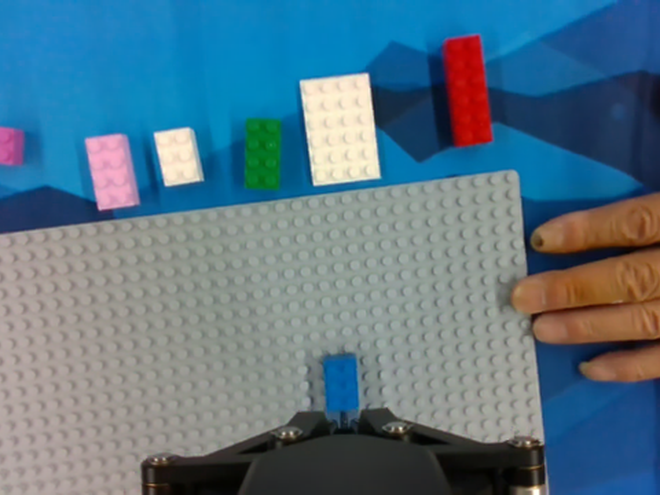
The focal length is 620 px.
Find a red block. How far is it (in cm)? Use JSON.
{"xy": [461, 50], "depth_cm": 28.1}
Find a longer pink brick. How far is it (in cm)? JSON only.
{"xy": [110, 157], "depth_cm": 28.3}
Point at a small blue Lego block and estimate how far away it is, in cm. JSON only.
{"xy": [338, 365], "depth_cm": 29.3}
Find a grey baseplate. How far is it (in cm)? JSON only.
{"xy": [116, 341], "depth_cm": 30.0}
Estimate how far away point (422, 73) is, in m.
0.292
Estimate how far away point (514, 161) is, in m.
0.298
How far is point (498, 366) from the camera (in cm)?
30.8
